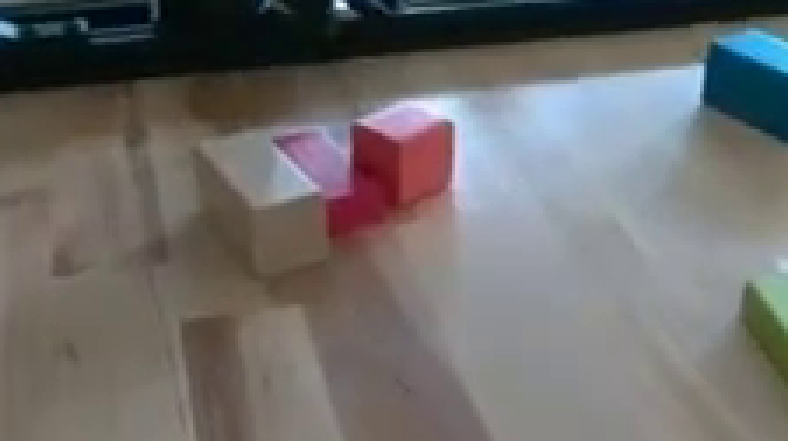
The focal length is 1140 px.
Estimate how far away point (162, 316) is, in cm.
39.8
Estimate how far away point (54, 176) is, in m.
0.484
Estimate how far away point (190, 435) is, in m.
0.347
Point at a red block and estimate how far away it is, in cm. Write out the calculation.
Location: (404, 138)
Edges: (355, 155), (453, 155)
Span in the image = 453 − 355 = 98 px
Actual span ≈ 4.0 cm
Distance from the camera = focal length × actual span ÷ span in the image = 1140 × 4.0 ÷ 98 = 46.5 cm
